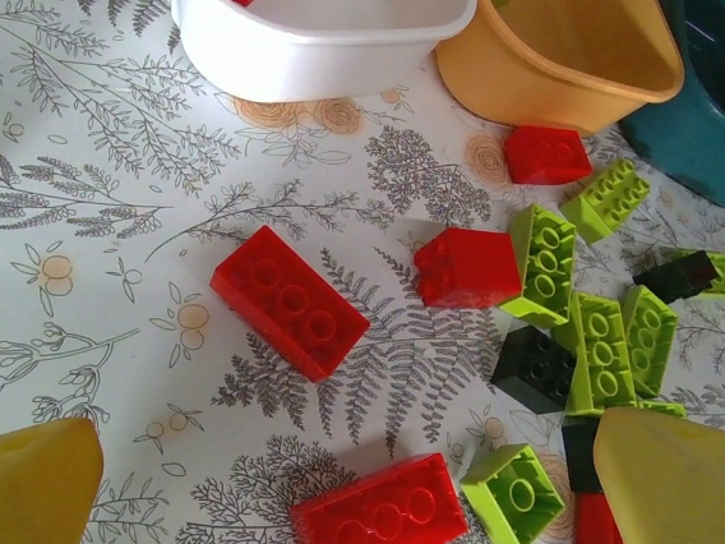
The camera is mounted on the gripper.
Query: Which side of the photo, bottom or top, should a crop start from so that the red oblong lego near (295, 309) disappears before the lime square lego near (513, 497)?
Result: top
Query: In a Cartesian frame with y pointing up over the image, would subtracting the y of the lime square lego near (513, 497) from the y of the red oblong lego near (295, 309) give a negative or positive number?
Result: positive
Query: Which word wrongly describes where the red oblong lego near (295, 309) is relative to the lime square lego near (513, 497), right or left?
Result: right
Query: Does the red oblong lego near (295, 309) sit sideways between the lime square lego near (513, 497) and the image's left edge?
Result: yes
